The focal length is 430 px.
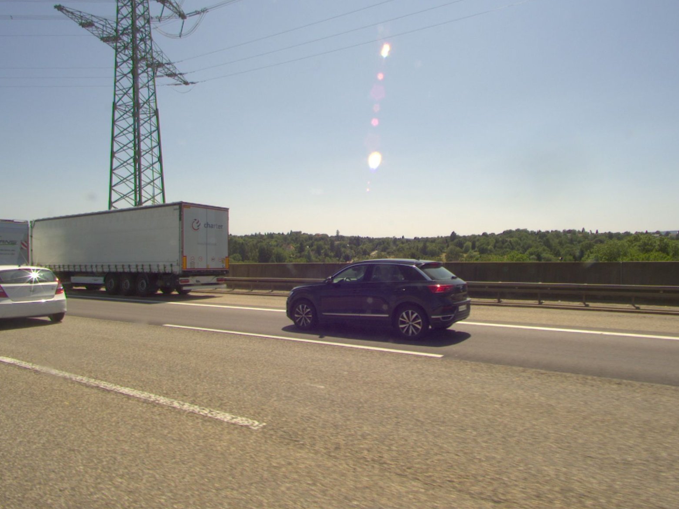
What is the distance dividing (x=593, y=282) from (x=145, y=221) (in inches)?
722

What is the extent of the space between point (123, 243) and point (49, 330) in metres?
11.5

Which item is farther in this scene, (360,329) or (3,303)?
(3,303)

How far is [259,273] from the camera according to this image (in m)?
22.4

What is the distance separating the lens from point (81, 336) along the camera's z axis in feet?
30.2

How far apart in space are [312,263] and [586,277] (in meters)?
11.7

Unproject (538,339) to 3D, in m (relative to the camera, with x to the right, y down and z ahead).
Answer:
(3.86, 1.59, 8.14)

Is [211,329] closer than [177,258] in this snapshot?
Yes

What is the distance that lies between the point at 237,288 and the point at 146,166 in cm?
5974

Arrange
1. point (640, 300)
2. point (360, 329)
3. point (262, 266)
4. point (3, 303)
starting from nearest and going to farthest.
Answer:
point (360, 329)
point (3, 303)
point (640, 300)
point (262, 266)

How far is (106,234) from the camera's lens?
70.9 feet

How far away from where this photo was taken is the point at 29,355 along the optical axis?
7357 mm

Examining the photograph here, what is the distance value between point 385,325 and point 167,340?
169 inches

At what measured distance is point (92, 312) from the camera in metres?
13.7

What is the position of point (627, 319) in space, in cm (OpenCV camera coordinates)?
(767, 166, 1108)

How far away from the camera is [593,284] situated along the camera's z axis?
14.0 m

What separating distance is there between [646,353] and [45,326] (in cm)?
1286

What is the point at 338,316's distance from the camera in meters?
9.06

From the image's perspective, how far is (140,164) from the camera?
67568 millimetres

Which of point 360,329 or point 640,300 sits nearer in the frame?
point 360,329

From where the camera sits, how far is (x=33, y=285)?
35.7ft

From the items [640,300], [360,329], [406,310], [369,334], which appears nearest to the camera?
[406,310]

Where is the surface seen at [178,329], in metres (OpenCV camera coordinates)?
(-3.68, 1.66, 9.95)
